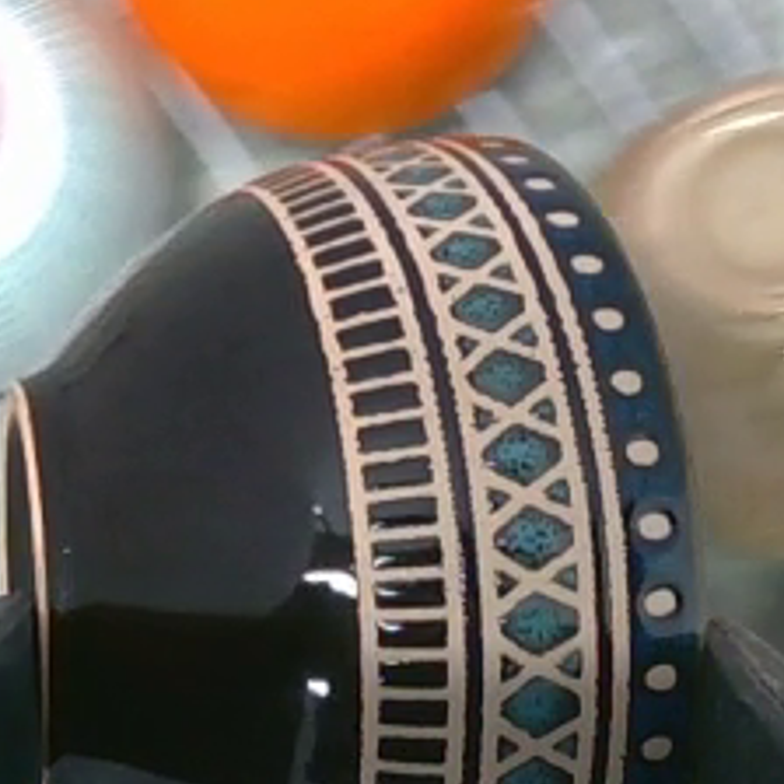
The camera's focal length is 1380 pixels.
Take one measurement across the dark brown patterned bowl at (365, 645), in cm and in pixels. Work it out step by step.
Physical span ~ 7.5 cm
Opposite edges: (5, 572), (694, 572)
Apparent span = 694 - 5 = 689 px
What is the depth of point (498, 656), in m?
0.13
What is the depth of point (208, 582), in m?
0.13
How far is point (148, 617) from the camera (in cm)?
13.6
